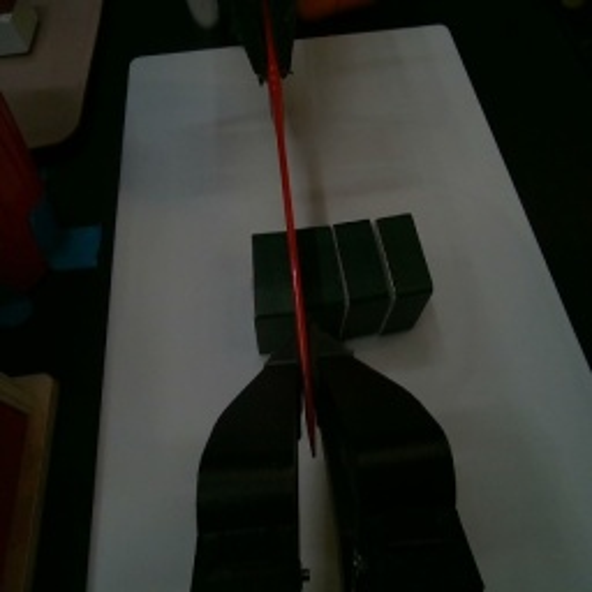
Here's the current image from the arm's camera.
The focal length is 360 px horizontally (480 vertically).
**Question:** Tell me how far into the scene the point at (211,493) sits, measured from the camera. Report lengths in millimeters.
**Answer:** 70

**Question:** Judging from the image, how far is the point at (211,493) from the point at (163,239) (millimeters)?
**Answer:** 176

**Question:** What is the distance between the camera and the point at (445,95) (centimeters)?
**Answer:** 26.6

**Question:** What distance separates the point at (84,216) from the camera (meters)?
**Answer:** 0.226

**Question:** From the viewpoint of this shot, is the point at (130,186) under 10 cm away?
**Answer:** No

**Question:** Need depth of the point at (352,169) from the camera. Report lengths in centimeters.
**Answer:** 24.2

